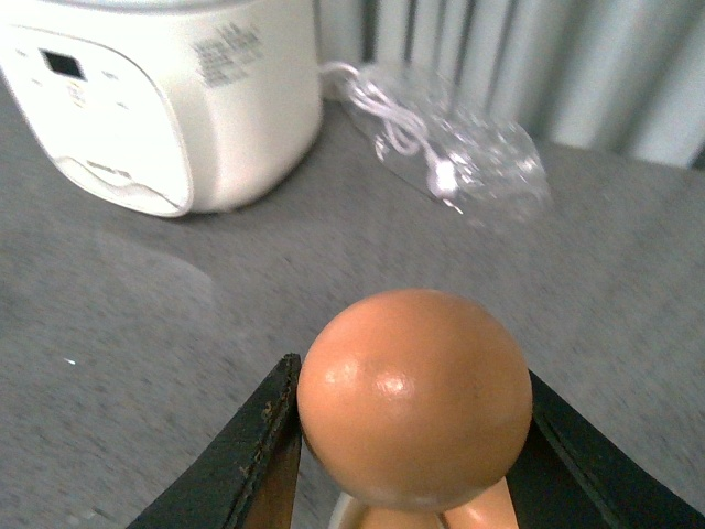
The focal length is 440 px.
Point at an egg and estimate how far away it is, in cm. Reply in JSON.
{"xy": [414, 382], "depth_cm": 7.1}
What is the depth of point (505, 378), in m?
0.074
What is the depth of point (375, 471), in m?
0.071
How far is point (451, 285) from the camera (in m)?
0.334
